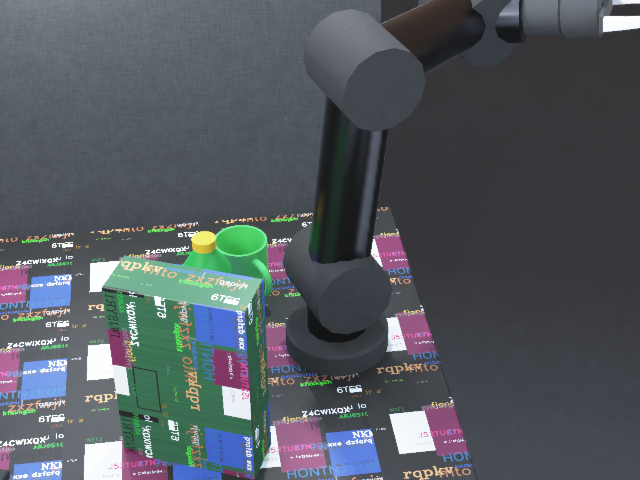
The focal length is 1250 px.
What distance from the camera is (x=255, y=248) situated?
172.3 cm

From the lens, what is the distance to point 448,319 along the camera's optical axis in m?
2.804

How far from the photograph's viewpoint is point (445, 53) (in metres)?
1.506

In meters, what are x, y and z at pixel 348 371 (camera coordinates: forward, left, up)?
(1.565, -0.036, -0.165)

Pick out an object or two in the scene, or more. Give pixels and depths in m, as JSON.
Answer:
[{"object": "box", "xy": [190, 364], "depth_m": 1.353}]

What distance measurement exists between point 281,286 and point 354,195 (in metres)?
0.311

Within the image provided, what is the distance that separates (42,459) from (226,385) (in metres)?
0.265

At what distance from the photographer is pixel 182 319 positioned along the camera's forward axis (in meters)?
1.318

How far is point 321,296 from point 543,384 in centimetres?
124.8

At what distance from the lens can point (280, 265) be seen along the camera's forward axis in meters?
1.765

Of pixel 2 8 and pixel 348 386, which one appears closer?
pixel 348 386

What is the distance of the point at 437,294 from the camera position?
2.879 metres

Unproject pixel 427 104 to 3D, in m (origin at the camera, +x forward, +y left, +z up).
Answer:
(3.606, -0.310, 0.391)

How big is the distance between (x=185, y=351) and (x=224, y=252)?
0.333 m

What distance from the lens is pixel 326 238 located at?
1.490 m

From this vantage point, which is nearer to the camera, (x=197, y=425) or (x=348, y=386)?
(x=197, y=425)

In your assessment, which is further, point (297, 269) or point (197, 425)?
point (297, 269)

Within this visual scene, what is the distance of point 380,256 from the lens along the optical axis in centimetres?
178.0
